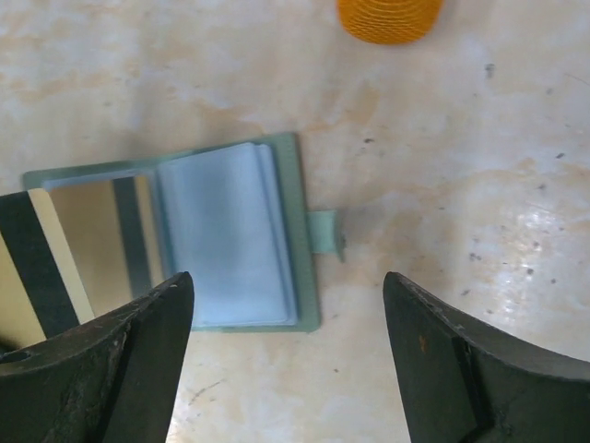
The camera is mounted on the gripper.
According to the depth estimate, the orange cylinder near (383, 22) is 0.16 m from the camera.
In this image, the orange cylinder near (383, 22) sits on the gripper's right.
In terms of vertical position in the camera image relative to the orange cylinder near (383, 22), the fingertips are further down.
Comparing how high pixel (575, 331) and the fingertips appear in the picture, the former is lower.
